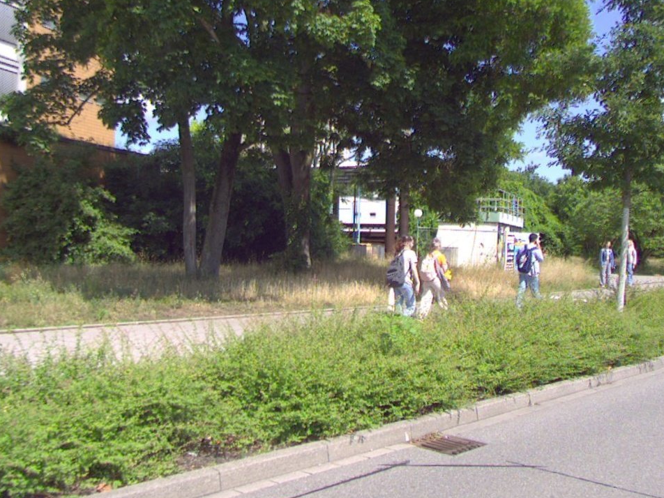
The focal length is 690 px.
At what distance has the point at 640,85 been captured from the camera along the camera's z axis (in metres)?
10.8

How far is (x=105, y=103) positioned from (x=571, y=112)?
347 inches

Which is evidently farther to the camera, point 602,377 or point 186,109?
point 186,109

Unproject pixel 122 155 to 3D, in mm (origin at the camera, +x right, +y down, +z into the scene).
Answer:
(-8578, -3689, 27776)

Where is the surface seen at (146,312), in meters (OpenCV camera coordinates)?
(-3.30, 1.08, 12.08)

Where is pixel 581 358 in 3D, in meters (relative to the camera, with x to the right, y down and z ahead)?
(2.94, 1.25, 8.42)

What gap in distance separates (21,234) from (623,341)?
1900cm

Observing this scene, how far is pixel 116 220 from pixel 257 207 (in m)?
7.08

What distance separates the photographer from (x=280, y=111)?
1366cm

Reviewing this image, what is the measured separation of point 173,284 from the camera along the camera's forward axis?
603 inches

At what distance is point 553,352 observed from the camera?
804 cm

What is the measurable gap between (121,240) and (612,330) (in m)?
17.7

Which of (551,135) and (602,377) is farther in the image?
(551,135)

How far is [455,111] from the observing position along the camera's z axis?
53.7ft

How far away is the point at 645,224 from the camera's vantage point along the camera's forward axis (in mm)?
43992

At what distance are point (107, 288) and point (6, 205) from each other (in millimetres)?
10495

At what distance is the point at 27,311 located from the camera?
11124mm

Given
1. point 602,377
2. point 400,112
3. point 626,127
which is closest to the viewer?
point 602,377

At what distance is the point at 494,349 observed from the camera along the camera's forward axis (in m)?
7.19

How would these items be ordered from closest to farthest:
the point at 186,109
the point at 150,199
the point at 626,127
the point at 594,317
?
the point at 594,317 < the point at 626,127 < the point at 186,109 < the point at 150,199

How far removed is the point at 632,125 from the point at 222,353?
7.78m

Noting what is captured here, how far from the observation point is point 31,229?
21980mm

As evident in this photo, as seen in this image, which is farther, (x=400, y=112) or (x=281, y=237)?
(x=281, y=237)
